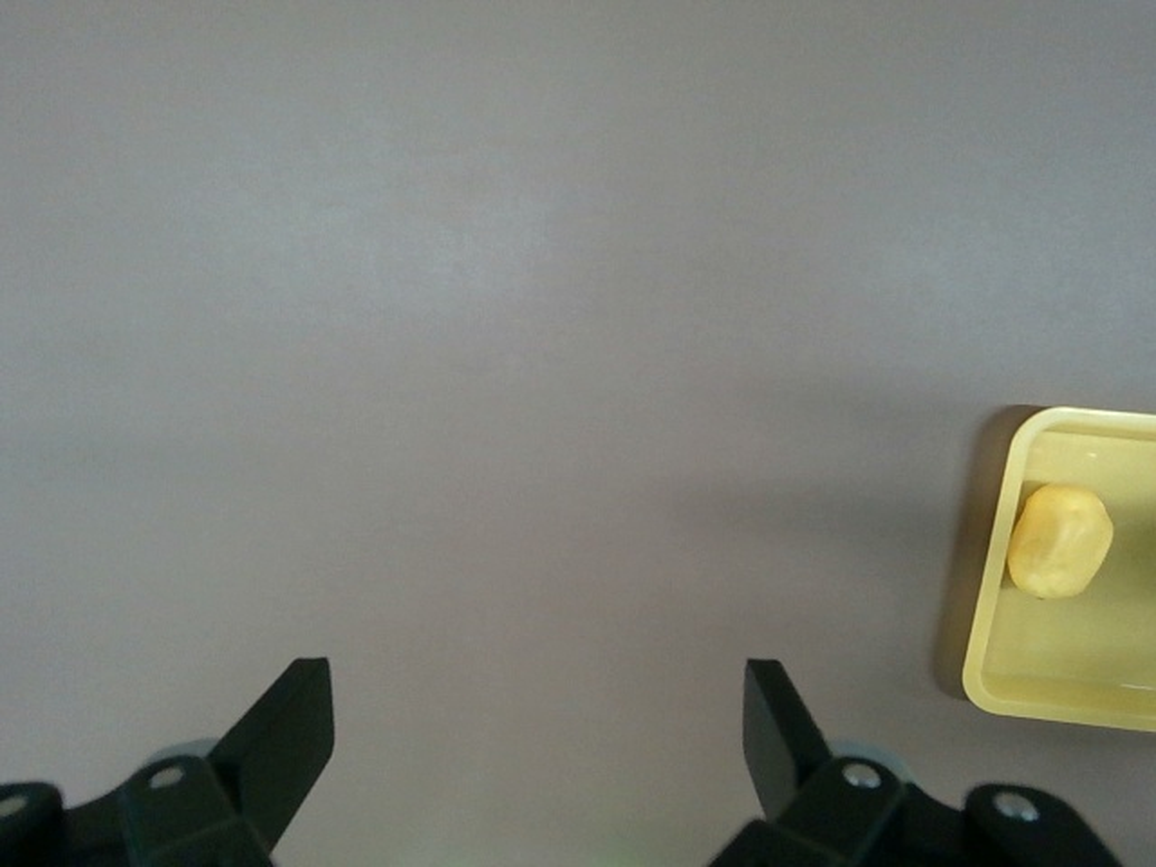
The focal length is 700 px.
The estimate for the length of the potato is 89 millimetres.
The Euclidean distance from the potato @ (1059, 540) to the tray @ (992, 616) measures 82 millimetres.
